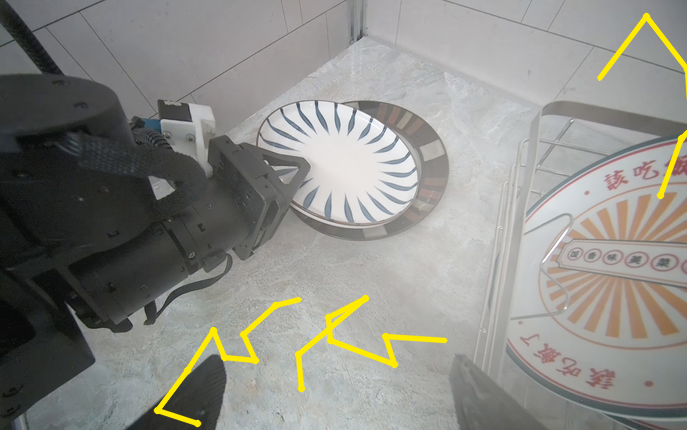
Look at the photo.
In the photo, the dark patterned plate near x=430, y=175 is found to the right of the gripper.
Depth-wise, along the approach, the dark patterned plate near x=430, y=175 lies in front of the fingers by 24.1cm.
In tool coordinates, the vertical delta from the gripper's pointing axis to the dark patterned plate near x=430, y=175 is 0.8cm up.
